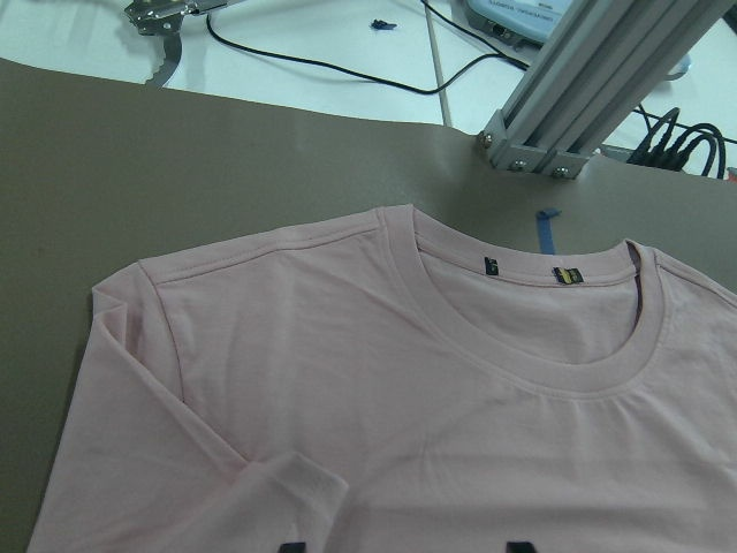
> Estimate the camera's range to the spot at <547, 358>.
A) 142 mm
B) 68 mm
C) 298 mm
C
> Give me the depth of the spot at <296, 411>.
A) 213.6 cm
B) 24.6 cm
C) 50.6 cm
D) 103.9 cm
B
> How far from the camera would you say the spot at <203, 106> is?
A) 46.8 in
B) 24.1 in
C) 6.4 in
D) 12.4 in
D
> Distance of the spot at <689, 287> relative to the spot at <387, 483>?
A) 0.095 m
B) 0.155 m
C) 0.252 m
C
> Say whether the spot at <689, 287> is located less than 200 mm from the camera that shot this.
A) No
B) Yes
A
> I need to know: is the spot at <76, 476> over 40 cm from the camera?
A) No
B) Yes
A
